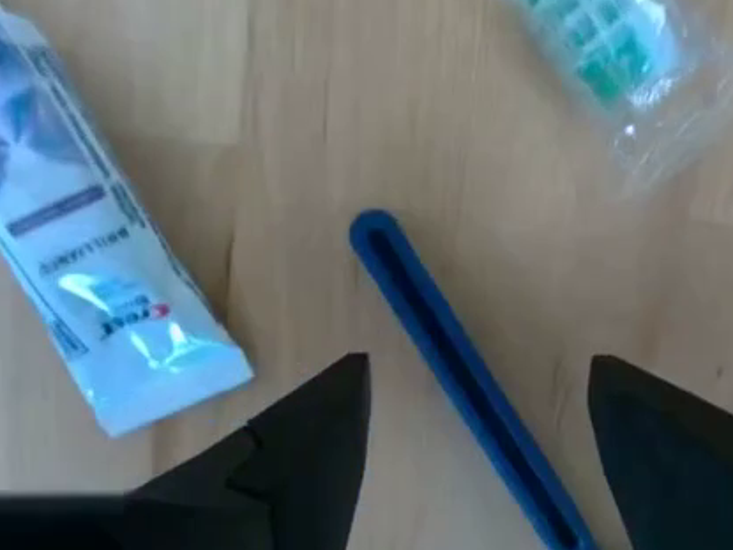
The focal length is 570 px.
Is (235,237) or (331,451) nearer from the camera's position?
(331,451)

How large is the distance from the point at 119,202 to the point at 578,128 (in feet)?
0.298

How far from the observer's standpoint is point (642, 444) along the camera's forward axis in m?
0.080

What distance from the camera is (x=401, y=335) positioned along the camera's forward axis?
0.122 metres

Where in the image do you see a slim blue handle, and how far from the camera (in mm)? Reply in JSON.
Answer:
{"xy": [444, 349], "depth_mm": 118}

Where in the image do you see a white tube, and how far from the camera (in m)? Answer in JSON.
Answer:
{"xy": [46, 197], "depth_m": 0.112}

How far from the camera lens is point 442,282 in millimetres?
119

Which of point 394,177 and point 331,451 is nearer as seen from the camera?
point 331,451

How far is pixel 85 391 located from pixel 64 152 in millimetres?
49

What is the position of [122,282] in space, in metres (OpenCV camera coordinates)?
(-0.047, 0.001, 0.117)

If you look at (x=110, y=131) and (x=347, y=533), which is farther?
(x=110, y=131)

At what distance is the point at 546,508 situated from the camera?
0.394 ft

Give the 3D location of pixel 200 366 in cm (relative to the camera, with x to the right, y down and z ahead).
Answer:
(-3.4, 1.9, 12.4)

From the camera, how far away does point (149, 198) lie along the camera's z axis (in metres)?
0.124

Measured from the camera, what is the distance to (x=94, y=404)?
5.02 inches

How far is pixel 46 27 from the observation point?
4.80 inches

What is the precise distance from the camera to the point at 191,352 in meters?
0.123

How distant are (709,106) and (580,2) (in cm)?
3.6
